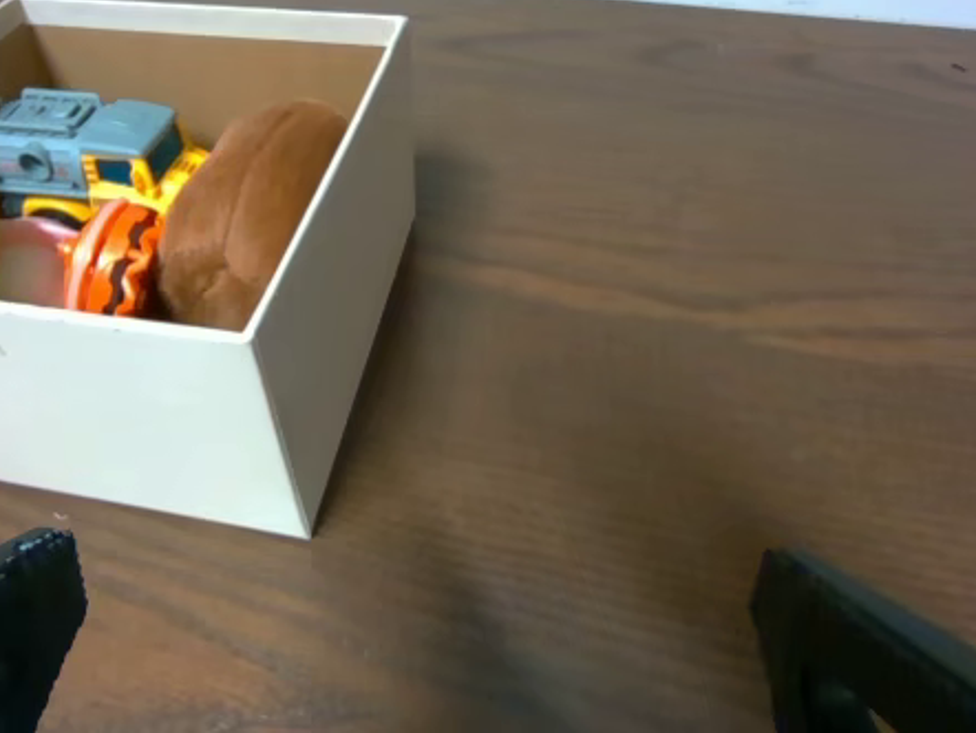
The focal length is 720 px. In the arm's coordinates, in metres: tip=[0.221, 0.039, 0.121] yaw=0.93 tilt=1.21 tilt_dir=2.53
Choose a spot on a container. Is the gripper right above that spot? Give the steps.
Container: pixel (45, 405)
Where the gripper would land: below the image
Offset right in the image ≈ -0.116 m
Offset up in the image ≈ 0.092 m
Image right, in the arm's axes = (cos(yaw), sin(yaw)) = (cos(0.93), sin(0.93)) = (0.598, 0.802)
Image up, in the arm's axes = (-sin(yaw), cos(yaw)) = (-0.802, 0.598)
Move = offset right × image right + offset up × image up = -0.116 × (0.598, 0.802) + 0.092 × (-0.802, 0.598) = (-0.143, -0.038) m
New position = tip + move = (0.221, 0.039) + (-0.143, -0.038) = (0.078, 0.001) m
Distance to move = √((-0.143)² + (-0.038)²) = 0.148 m
Lined up (within 0.02 m)? 0.148 ≥ 0.02, so no
